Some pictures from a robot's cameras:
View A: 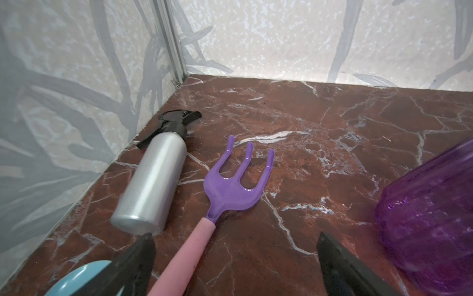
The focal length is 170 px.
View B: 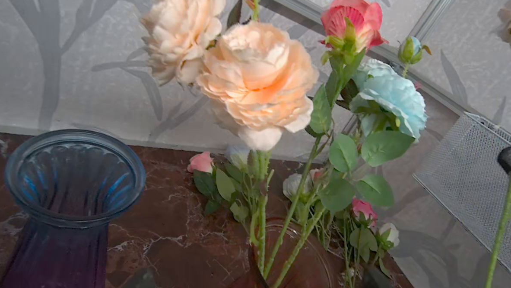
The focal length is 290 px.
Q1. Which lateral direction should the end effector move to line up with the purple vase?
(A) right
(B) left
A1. B

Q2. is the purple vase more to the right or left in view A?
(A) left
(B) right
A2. B

